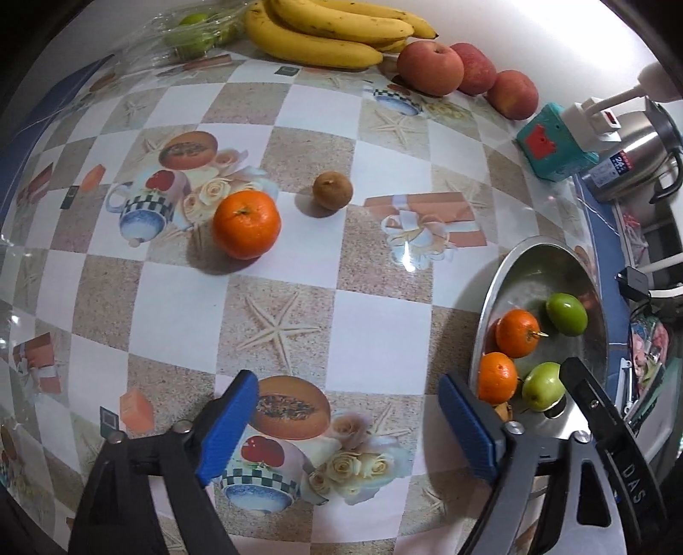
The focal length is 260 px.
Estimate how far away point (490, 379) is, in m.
0.14
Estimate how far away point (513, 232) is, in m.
0.20
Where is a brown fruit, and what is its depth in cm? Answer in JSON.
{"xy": [332, 190], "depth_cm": 14.7}
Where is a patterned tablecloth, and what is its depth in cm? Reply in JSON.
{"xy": [376, 324], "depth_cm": 16.3}
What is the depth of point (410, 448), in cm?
15.4
